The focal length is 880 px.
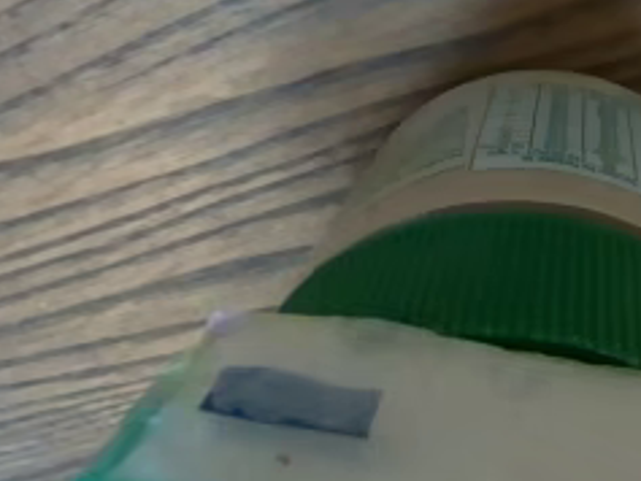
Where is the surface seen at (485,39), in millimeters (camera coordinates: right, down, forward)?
(28, -34, 144)

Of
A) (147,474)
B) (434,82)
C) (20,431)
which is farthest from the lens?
(20,431)

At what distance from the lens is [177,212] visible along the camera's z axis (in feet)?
0.577

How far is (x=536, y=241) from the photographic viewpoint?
8.3 cm

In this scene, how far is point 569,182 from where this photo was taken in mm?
94

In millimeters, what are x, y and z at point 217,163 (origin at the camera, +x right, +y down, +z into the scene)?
(-18, -14, 169)

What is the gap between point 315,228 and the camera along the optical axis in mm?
169

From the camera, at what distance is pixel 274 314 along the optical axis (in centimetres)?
7.5

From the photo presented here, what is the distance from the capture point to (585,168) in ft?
0.318

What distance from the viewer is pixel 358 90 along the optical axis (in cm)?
15.4

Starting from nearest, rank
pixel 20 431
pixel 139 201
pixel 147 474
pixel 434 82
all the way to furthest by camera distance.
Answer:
pixel 147 474 → pixel 434 82 → pixel 139 201 → pixel 20 431

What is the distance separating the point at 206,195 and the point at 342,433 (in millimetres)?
115

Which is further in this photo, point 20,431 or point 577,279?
point 20,431

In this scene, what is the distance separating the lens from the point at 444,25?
14.5 cm

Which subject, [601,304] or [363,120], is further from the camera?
[363,120]

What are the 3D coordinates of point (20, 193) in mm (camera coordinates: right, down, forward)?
(-57, -9, 184)

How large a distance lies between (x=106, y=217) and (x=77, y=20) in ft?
0.126

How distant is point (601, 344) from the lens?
6.9 cm

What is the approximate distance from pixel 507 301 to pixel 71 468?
162 mm

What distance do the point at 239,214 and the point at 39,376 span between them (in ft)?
0.212

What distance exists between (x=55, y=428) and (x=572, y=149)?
0.486 ft

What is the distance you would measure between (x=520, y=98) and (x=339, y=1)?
0.040 metres

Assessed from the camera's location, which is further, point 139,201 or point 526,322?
point 139,201
